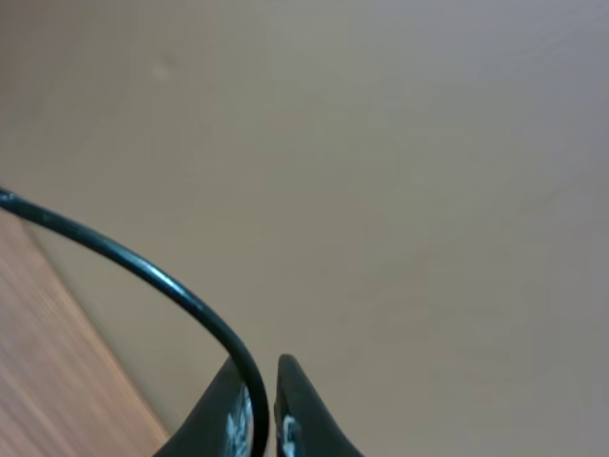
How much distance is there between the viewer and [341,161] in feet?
1.063

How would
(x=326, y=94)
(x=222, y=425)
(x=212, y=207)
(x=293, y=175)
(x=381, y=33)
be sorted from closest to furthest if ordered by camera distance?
(x=222, y=425) → (x=381, y=33) → (x=326, y=94) → (x=293, y=175) → (x=212, y=207)

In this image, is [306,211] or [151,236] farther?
[151,236]

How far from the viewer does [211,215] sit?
0.367 m

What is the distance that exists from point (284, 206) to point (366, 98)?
10.6 cm

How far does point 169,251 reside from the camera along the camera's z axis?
0.389 meters

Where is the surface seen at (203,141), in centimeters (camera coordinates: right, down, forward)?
(-8.7, -7.5, 34.8)

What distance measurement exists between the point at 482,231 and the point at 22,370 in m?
0.412

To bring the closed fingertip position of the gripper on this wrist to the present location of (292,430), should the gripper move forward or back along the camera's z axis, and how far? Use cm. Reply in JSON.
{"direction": "back", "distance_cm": 2.9}

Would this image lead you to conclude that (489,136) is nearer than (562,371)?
Yes

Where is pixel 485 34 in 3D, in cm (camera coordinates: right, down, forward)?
(11.7, -12.6, 27.8)

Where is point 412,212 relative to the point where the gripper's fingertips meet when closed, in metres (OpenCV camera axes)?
(0.091, -0.046, 0.227)

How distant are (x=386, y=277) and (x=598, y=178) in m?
0.156

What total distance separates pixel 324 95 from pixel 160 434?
0.393 meters

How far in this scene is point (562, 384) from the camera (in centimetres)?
32.9

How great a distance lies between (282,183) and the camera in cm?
34.1

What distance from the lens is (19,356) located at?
0.358 meters

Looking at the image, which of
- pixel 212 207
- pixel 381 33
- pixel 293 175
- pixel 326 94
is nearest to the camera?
pixel 381 33

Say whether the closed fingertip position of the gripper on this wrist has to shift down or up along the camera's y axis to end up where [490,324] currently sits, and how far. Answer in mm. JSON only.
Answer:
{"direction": "down", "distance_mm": 40}

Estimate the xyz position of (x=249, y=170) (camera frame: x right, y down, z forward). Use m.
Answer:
(-0.047, -0.049, 0.345)

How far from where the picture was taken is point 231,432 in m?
0.065

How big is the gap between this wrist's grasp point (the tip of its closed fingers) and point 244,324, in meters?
0.305

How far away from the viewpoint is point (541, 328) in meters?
0.321

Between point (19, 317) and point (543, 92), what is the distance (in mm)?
476

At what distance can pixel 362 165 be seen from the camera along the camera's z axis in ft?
1.053

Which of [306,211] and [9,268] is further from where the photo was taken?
[9,268]

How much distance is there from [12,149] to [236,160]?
0.254 m
